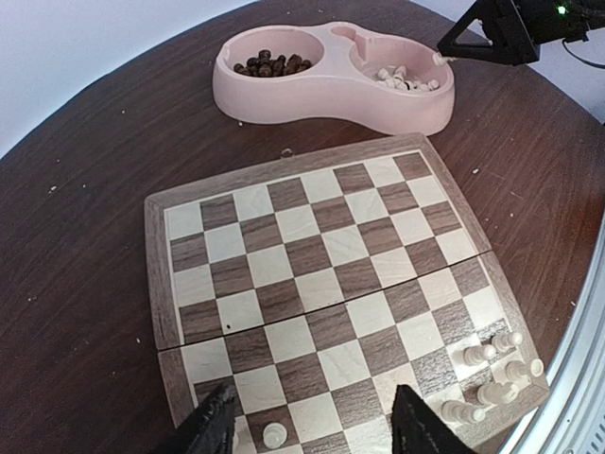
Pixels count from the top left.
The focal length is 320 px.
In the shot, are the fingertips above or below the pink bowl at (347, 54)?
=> below
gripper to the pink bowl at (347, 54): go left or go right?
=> right
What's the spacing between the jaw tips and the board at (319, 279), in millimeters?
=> 146 mm
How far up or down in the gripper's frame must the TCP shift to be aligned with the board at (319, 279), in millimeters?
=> down by 40 mm
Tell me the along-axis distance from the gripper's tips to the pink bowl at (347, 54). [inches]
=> 12.9 in
